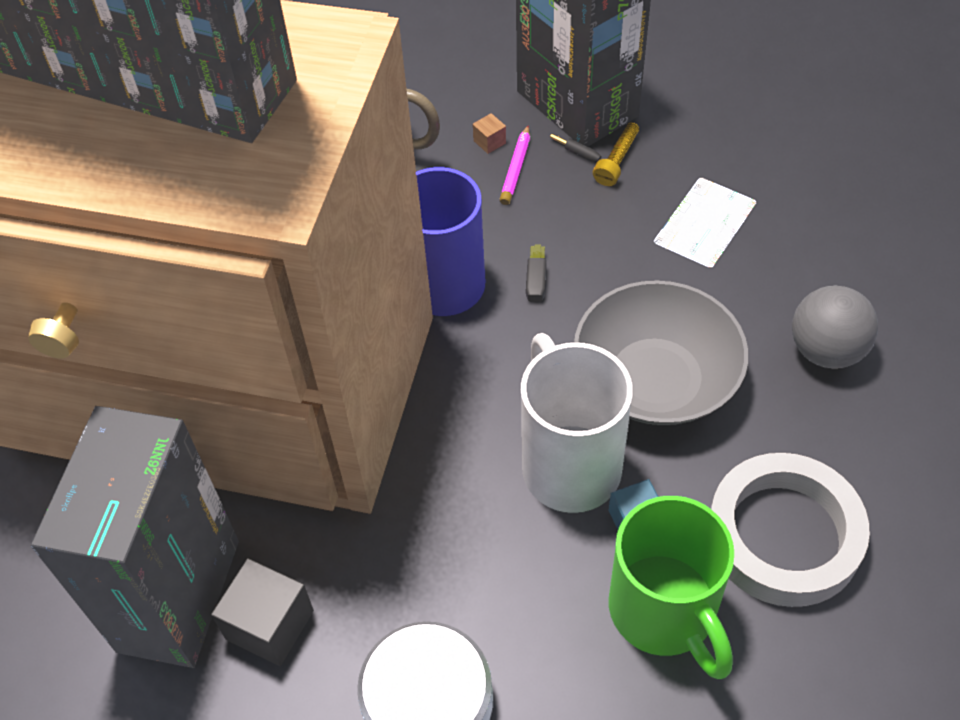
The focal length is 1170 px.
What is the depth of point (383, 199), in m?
0.73
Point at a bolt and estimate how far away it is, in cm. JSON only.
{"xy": [610, 165], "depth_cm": 100.2}
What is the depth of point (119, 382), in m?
0.75
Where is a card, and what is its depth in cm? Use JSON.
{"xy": [705, 222], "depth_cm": 99.0}
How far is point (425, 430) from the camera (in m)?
0.88
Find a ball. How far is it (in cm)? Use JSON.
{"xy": [835, 326], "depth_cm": 85.6}
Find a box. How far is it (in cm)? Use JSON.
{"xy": [139, 535], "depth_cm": 66.3}
